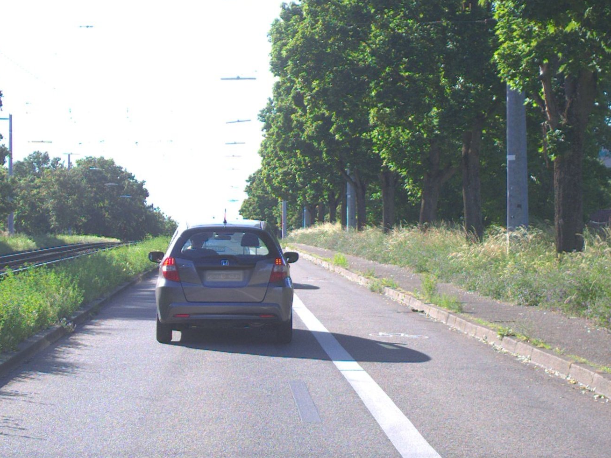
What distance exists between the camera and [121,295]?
2832 centimetres

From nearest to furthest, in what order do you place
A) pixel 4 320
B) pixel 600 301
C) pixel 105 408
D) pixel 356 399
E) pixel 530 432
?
pixel 530 432 → pixel 105 408 → pixel 356 399 → pixel 4 320 → pixel 600 301

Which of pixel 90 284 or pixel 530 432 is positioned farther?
pixel 90 284

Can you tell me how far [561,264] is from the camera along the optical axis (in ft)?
97.4

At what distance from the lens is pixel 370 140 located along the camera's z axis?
6412 centimetres

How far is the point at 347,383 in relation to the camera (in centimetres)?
1489

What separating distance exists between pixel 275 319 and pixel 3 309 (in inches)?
133

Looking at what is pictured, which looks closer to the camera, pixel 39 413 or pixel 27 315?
pixel 39 413

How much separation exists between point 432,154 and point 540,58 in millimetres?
25930

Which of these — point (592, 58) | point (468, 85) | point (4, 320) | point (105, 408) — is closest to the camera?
point (105, 408)

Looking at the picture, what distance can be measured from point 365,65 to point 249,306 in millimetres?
24183

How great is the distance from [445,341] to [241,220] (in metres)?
3.38

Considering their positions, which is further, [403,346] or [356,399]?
[403,346]

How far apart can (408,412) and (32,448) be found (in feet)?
11.2

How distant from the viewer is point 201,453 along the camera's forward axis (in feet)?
34.0

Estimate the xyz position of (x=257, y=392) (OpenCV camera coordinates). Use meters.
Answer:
(-0.42, 1.41, 13.88)

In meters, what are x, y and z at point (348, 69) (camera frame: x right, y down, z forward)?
(1.14, -4.20, 42.58)

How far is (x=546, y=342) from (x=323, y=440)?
797 cm

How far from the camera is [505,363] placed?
1738 centimetres

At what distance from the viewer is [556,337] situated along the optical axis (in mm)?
19337

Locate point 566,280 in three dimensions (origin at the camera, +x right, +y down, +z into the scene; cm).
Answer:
(406, 80, 2510)

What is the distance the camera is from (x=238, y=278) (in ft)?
60.1

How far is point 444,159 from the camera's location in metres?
54.7
